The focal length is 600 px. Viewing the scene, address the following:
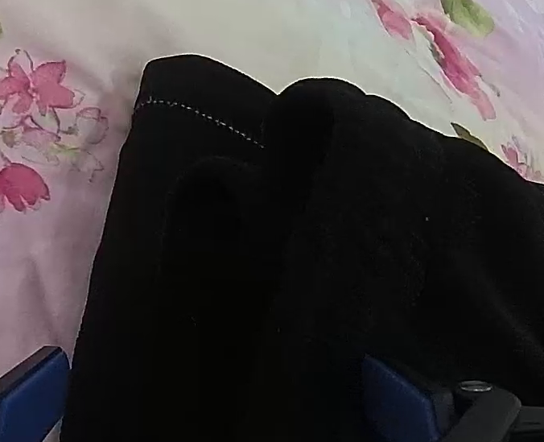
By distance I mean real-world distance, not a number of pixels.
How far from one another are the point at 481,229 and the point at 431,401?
0.355ft

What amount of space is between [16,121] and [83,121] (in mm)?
27

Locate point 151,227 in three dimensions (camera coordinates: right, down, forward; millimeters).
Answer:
(-38, 2, 188)

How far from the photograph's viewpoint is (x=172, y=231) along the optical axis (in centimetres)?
18.5

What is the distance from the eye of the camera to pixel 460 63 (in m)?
0.407

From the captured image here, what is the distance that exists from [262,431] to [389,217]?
7.0 centimetres

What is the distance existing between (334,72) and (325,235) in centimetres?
17.3

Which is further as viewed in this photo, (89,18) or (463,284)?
(89,18)

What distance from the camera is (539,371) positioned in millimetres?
183

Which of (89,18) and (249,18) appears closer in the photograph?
(89,18)

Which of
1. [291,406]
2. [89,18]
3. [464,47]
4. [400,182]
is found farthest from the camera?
[464,47]

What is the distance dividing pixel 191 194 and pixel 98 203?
0.131 feet

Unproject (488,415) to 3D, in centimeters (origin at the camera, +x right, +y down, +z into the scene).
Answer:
(3.6, 3.1, 9.1)

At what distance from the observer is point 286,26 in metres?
0.310

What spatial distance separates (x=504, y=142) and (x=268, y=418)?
0.309m

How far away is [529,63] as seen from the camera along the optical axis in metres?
0.482

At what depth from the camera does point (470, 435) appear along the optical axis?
85 millimetres

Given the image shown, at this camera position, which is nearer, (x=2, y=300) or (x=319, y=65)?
(x=2, y=300)

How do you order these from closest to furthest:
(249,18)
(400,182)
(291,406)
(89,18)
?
(291,406) → (400,182) → (89,18) → (249,18)

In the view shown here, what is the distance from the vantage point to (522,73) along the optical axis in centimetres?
46.6

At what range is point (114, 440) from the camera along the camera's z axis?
0.157 meters

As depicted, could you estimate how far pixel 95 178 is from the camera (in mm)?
212

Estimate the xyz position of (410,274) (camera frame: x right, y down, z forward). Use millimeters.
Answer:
(40, 15, 171)
